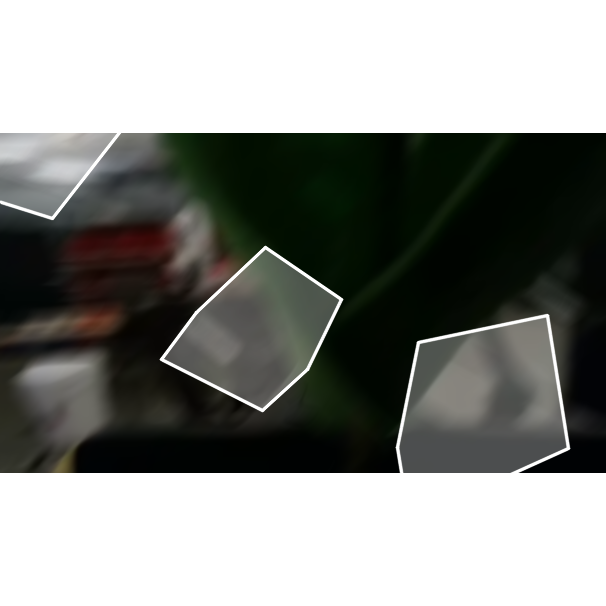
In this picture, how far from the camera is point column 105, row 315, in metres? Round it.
2.6
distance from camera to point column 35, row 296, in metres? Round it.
3.2
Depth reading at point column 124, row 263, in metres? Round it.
3.2
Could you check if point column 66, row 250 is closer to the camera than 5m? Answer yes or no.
Yes
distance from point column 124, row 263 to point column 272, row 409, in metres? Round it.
3.6
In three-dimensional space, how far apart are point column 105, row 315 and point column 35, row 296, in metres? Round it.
1.3
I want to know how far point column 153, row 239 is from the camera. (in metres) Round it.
3.2
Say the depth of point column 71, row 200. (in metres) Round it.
3.7
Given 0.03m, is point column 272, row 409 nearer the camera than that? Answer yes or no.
No
